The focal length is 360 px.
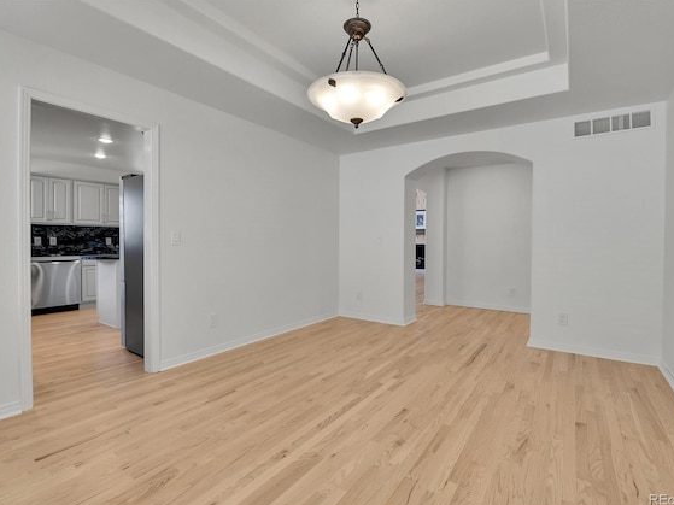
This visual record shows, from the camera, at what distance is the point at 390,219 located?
16.7ft

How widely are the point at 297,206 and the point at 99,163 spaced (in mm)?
3886

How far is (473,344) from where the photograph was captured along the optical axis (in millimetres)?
4054

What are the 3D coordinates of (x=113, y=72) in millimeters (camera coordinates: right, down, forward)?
(-1750, -1410, 2848)

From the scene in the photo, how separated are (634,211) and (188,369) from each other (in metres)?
4.44

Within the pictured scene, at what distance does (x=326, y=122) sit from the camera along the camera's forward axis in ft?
13.4

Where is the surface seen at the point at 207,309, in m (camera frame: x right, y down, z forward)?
(-1.30, 0.57, 3.66)

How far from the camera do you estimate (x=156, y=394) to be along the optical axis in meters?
2.72

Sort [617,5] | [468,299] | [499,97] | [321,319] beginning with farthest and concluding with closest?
[468,299], [321,319], [499,97], [617,5]

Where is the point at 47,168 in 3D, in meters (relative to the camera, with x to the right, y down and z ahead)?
(-4.89, -1.42, 6.14)

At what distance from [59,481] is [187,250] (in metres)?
2.05

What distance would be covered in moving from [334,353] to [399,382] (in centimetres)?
93

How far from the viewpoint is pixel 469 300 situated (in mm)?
6388

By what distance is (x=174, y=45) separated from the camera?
251 centimetres

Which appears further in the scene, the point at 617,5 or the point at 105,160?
the point at 105,160

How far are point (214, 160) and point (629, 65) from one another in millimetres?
3618

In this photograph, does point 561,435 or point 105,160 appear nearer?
point 561,435

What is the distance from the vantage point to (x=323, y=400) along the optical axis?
261cm

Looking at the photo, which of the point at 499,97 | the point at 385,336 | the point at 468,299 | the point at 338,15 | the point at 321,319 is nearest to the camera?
the point at 338,15

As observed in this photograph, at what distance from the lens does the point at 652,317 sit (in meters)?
3.36

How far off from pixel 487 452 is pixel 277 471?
1.13m

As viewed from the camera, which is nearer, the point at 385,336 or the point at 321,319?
the point at 385,336

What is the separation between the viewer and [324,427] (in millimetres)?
2247
